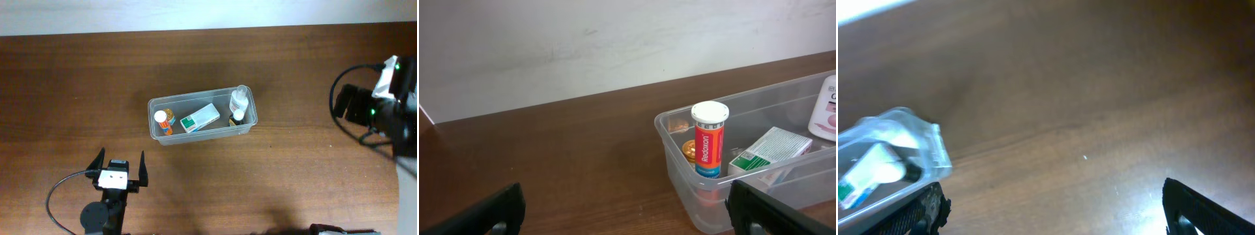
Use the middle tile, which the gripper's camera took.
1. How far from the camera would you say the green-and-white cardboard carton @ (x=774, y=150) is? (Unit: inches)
It's roughly 11.5 inches from the lens.
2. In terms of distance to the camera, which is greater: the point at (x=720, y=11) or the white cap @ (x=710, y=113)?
That would be the point at (x=720, y=11).
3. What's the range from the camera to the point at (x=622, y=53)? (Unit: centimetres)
Close to 58.8 centimetres.
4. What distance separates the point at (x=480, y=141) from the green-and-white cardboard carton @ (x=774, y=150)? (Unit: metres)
It's about 0.599 metres.
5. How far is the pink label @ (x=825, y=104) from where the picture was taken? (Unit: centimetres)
I'd estimate 31.1 centimetres.
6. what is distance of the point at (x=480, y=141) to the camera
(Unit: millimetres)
505 millimetres.
